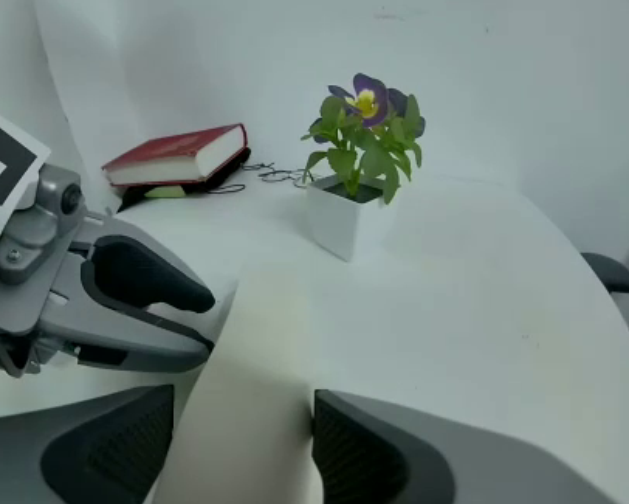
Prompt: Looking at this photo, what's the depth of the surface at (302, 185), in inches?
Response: 15.9 in

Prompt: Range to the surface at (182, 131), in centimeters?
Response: 44.9 cm

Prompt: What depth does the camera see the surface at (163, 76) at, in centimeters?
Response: 37.6 cm

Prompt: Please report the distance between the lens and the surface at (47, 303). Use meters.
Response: 0.057 m

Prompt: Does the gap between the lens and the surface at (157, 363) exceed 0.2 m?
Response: no

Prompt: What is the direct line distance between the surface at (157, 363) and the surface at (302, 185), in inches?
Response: 14.2 in

